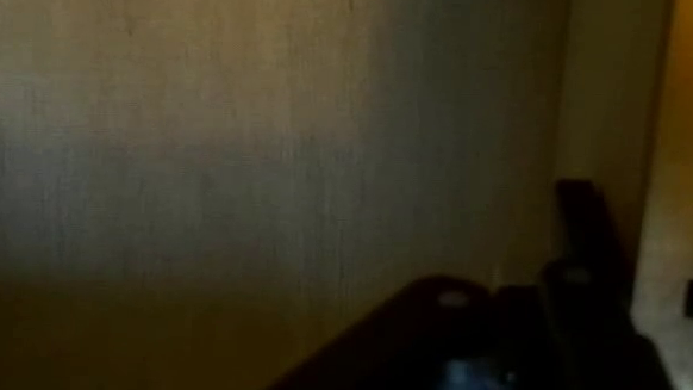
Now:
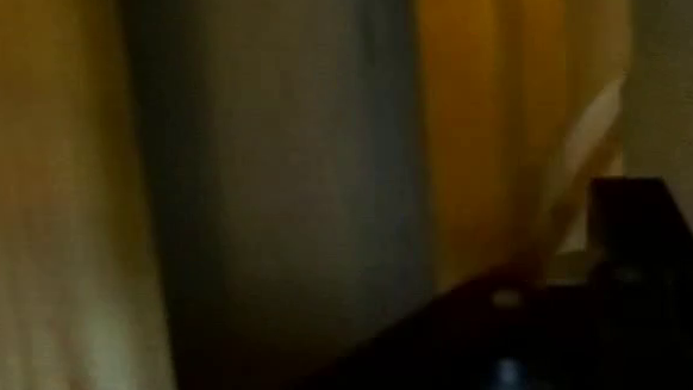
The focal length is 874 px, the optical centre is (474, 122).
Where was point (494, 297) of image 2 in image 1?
on the gripper
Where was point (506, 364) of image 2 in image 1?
on the gripper
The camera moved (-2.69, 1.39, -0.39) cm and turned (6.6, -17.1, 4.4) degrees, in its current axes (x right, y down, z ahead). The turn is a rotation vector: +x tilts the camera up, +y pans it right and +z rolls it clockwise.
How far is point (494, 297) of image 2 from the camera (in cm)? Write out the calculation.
Match in image 1: it moves with the camera, so can't triangulate
Estimated depth: about 11.9 cm
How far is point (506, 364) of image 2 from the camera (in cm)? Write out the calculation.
Match in image 1: it moves with the camera, so can't triangulate
Estimated depth: about 11.5 cm
